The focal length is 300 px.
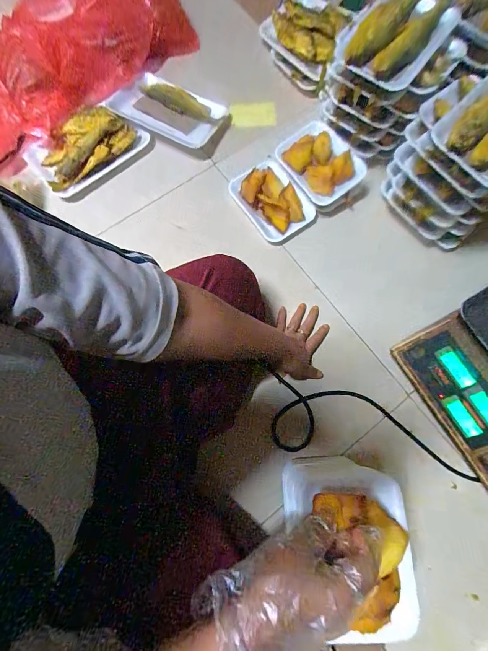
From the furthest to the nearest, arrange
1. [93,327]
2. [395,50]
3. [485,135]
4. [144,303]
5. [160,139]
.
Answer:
[160,139] > [395,50] > [485,135] > [144,303] > [93,327]

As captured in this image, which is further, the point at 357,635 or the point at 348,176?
the point at 348,176

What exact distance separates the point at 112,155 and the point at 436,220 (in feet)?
2.048

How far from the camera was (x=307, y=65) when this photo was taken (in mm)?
654

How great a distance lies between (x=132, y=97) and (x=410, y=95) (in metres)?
0.534

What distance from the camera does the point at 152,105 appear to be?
64.0cm

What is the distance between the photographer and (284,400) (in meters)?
0.508

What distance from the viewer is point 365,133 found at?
1.862ft

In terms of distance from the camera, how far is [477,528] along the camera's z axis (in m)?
0.471

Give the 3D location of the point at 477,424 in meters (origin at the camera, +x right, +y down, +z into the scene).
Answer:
(0.360, 0.153, 0.461)

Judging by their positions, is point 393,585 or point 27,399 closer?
point 27,399

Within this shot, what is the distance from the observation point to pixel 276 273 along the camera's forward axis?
60.0cm

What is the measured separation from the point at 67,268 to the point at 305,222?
18.30 inches

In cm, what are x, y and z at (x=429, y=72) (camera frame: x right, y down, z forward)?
(28.7, -39.1, 46.2)

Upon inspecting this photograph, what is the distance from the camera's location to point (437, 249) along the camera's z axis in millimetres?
577

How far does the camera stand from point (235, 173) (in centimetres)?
61.6

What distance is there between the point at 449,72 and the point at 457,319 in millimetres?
394

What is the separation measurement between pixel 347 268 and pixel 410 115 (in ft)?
0.903

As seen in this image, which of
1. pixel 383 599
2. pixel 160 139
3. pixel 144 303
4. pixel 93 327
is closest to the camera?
pixel 93 327

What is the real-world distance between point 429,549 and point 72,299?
620mm

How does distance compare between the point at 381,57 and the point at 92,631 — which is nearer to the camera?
the point at 92,631

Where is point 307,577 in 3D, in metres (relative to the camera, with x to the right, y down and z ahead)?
(0.051, 0.205, 0.243)

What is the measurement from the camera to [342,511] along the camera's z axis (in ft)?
0.991
